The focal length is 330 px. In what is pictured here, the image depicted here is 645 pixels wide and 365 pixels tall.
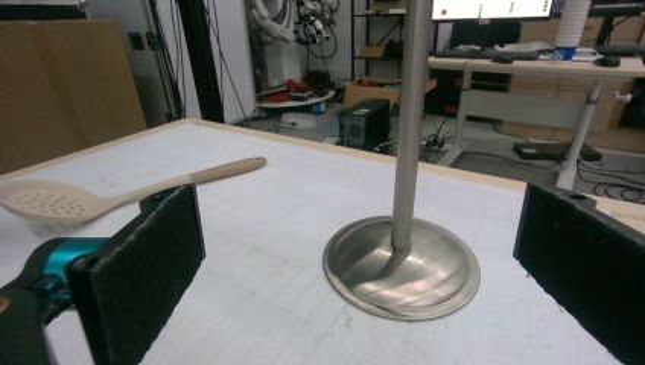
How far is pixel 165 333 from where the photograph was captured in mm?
258

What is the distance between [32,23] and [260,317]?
199.0cm

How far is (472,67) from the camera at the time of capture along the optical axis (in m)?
1.411

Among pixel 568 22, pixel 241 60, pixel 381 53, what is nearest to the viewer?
pixel 568 22

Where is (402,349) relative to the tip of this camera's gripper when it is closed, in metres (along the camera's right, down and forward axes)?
(0.049, 0.115, 0.126)

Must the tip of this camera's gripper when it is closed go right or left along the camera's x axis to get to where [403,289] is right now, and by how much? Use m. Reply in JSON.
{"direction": "right", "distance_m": 0.061}

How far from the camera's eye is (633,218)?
1.299 feet

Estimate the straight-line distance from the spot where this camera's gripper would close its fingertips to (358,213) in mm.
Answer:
293

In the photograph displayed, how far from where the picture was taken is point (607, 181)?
1743 mm

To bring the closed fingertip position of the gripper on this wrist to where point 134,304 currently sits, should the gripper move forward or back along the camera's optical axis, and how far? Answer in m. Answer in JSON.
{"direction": "back", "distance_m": 0.053}

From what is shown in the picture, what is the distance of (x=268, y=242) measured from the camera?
14.07 inches

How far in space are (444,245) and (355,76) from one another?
3.344m

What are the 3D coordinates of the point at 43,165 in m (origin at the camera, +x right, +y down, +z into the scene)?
(-0.498, -0.030, 0.585)

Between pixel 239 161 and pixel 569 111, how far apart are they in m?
1.806

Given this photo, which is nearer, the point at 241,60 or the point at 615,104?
the point at 615,104

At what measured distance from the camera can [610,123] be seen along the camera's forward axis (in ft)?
6.804

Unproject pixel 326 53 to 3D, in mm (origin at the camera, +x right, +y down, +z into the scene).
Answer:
(42, -1340, 3457)

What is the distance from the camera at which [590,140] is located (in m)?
2.153

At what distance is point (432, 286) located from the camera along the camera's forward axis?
28.7 centimetres

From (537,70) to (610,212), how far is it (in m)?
1.078

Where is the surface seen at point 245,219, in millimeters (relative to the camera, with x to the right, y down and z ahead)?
(-93, 46, 400)

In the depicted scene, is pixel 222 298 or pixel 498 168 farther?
pixel 498 168

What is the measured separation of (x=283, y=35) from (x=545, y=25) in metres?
1.970

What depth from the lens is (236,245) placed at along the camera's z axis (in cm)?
35.4

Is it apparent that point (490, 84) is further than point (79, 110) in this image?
Yes

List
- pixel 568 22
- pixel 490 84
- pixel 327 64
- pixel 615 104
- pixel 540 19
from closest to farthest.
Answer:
pixel 568 22, pixel 540 19, pixel 615 104, pixel 490 84, pixel 327 64

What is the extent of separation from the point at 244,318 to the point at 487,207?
12.03 inches
